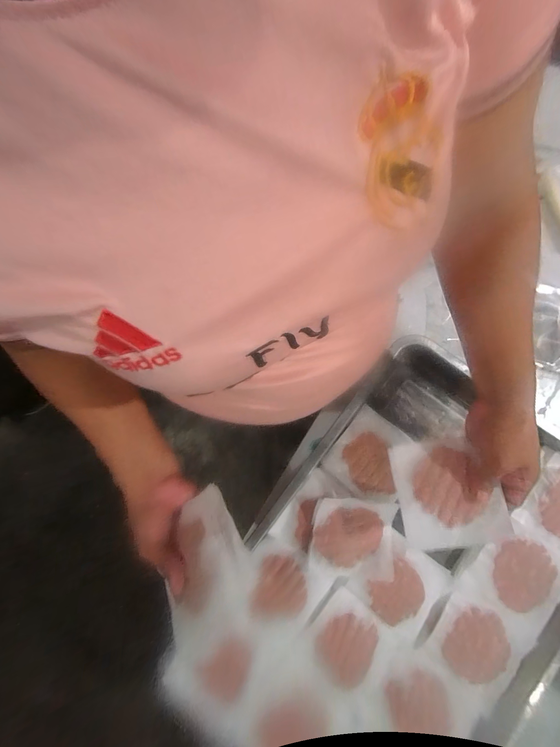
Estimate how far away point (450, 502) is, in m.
0.338
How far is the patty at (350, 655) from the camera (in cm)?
40.9
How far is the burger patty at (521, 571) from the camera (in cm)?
41.0
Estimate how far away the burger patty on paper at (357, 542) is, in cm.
41.3
